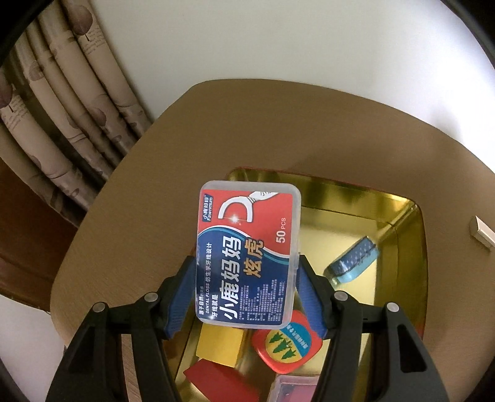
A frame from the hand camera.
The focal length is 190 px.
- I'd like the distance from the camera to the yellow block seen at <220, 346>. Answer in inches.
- The yellow block seen at <220, 346> sits about 4.4in away.
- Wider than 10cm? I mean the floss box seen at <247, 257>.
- No
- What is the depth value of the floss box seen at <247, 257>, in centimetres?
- The depth is 10.5cm.
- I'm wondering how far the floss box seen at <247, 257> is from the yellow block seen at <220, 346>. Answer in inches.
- Close to 3.0in.
